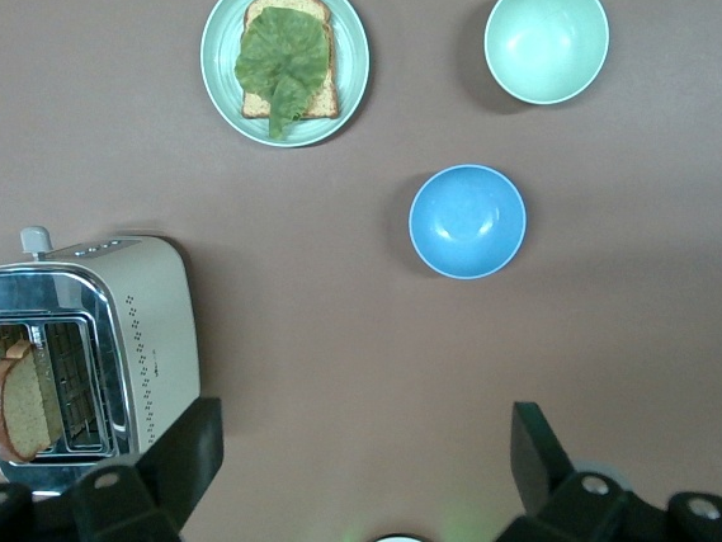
Side to side, the width of the blue bowl at (468, 215) is about 5.4 inches.
